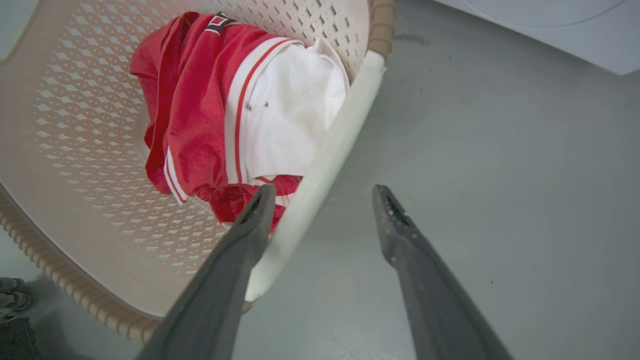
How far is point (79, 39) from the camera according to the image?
0.823 ft

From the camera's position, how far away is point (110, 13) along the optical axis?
260 millimetres

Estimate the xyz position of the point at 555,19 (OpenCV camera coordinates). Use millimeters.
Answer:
(187, -124, 181)

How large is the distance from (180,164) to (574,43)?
1.115 feet

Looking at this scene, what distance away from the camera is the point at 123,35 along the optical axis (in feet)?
0.912

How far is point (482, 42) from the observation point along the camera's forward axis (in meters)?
0.248

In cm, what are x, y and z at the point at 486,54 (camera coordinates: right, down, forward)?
(18.0, -13.1, 25.7)

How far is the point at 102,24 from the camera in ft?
0.854

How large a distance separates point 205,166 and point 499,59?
1.025ft

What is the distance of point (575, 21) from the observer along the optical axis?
17.3 centimetres

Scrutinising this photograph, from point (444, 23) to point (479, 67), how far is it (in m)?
0.063

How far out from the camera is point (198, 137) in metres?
0.205

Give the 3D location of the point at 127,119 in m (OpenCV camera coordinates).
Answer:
(-0.245, -0.074, 0.309)

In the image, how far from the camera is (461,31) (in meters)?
0.251

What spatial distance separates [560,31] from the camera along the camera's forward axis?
18.8cm

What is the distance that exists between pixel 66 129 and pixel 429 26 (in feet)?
1.361
